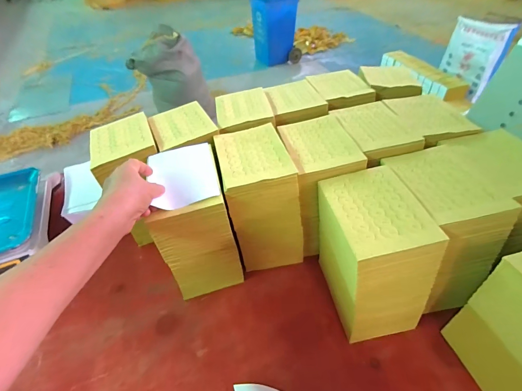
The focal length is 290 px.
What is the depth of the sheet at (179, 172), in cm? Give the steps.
Edge pixels: (146, 179), (215, 164)
Actual size ≈ 11.8 cm
Size in pixels = sqrt((215 - 146)^2 + (179 - 164)^2) = 71 px
Distance from the camera = focal length * actual size / size in pixels = 290 * 11.8 / 71 = 48.2 cm
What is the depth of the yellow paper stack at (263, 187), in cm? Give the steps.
Edge pixels: (249, 128), (276, 267)
Actual size ≈ 27.7 cm
Size in pixels = sqrt((276 - 249)^2 + (267 - 128)^2) = 142 px
Distance from the camera = focal length * actual size / size in pixels = 290 * 27.7 / 142 = 56.6 cm
